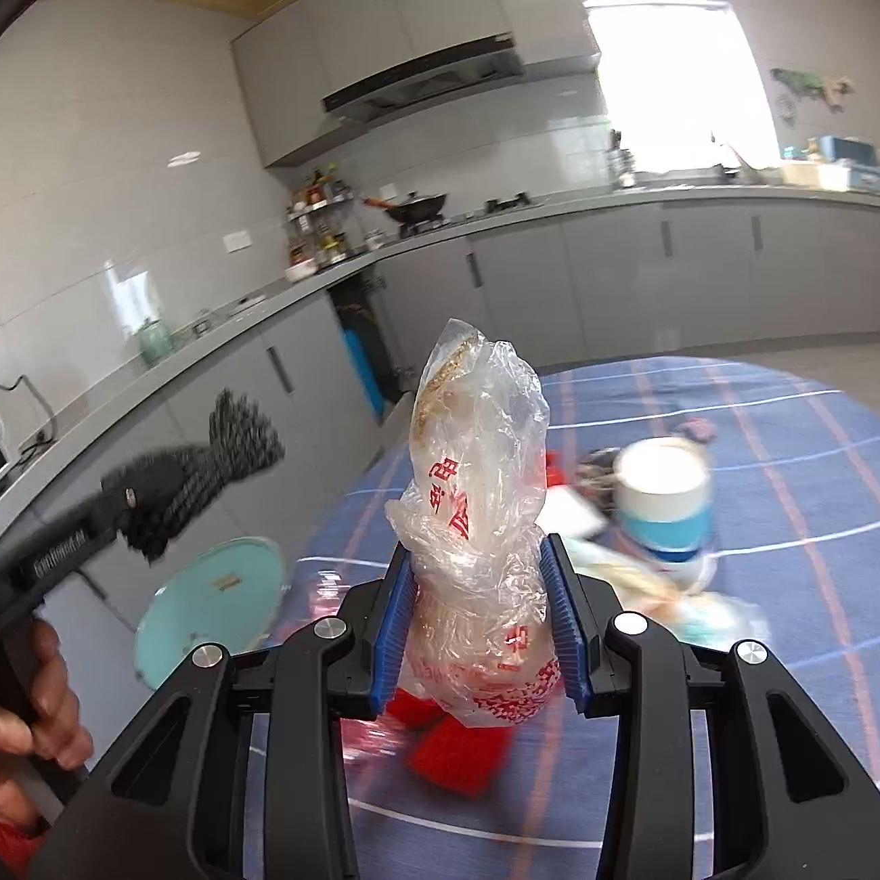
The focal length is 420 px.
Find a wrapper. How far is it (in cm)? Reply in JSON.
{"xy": [480, 652], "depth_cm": 9.8}
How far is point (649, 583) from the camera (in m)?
0.182
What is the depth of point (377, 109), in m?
1.619
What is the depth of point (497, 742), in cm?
16.9
